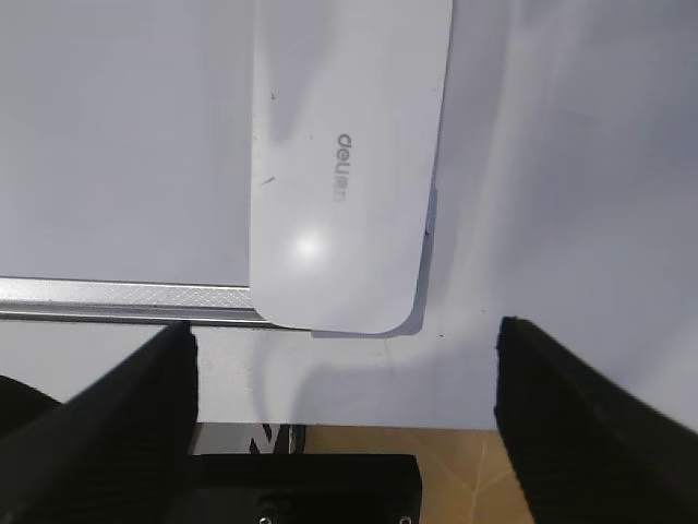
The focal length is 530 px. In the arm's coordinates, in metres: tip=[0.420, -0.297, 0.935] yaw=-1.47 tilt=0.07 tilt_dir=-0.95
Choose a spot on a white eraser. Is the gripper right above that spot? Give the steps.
White eraser: pixel (344, 164)
Going straight down, the gripper lands at: (329, 233)
Gap right in the picture ≈ 0.006 m
Gap up in the picture ≈ 0.025 m
Picture right, in the arm's axes = (cos(yaw), sin(yaw)) = (cos(-1.47), sin(-1.47)) = (0.101, -0.995)
Picture up, in the arm's axes = (-sin(yaw), cos(yaw)) = (0.995, 0.101)
Move = gap right * picture right + gap up * picture up = 0.006 * (0.101, -0.995) + 0.025 * (0.995, 0.101) = (0.025, -0.003) m
Goal = tip + move = (0.420, -0.297) + (0.025, -0.003) = (0.445, -0.300) m
Length of the move = sqrt(0.025^2 + (-0.003)^2) = 0.025 m
Lined up (within 0.02 m)? 0.025 >= 0.02, so no
